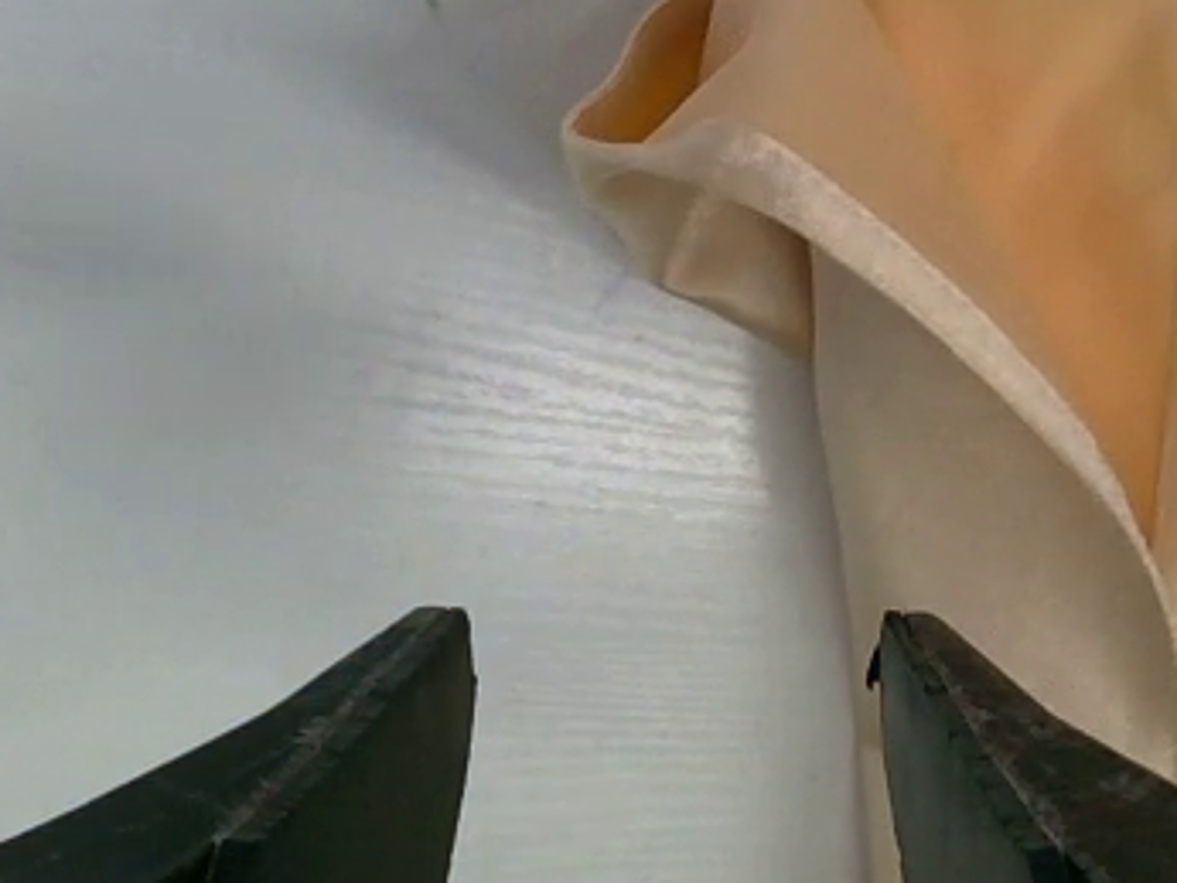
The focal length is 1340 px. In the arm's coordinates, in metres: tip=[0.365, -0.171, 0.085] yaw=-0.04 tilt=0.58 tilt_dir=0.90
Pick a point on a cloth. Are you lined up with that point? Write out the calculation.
Cloth: pixel (1151, 127)
Where the gripper would land: (522, 413)
Gap right in the picture ≈ 0.077 m
Gap up in the picture ≈ 0.047 m
Picture right, in the arm's axes = (cos(yaw), sin(yaw)) = (cos(-0.04), sin(-0.04)) = (0.999, -0.040)
Picture up, in the arm's axes = (-sin(yaw), cos(yaw)) = (0.040, 0.999)
Move = gap right × picture right + gap up × picture up = 0.077 × (0.999, -0.040) + 0.047 × (0.040, 0.999) = (0.079, 0.044) m
New position = tip + move = (0.365, -0.171) + (0.079, 0.044) = (0.444, -0.127) m
Distance to move = √(0.079² + 0.044²) = 0.090 m
Lined up (within 0.02 m)? 0.090 ≥ 0.02, so no
